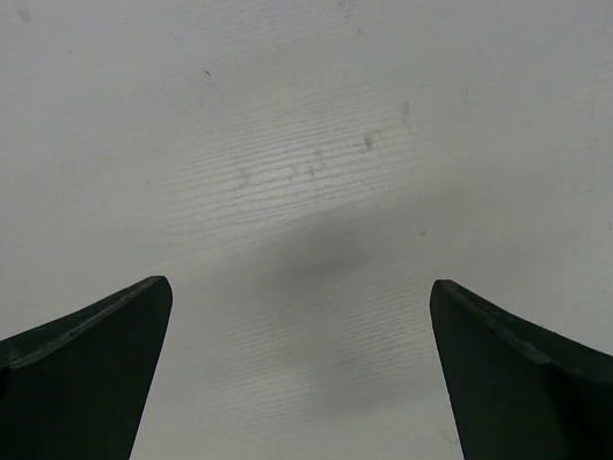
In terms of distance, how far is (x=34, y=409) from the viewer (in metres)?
0.079

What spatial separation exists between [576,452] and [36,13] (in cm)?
32.5

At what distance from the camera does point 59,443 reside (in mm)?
87

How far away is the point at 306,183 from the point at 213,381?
133mm

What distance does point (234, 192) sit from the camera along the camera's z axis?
26.9 centimetres

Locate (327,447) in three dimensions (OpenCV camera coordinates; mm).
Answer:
(13, 135, 277)

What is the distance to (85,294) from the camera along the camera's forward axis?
10.85 inches

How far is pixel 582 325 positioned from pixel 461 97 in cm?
15.5

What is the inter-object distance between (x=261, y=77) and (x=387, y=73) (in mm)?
74

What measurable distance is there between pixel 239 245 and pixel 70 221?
10.3 cm

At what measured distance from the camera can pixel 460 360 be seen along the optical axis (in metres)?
0.120

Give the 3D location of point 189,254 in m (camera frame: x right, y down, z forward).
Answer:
(-0.070, 0.015, 0.272)

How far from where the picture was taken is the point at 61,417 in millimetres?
88

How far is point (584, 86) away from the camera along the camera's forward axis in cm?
26.1

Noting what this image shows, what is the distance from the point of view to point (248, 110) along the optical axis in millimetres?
267

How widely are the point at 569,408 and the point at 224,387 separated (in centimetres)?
23.6

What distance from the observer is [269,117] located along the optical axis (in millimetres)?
266

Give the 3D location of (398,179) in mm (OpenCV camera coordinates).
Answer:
(54, -30, 266)
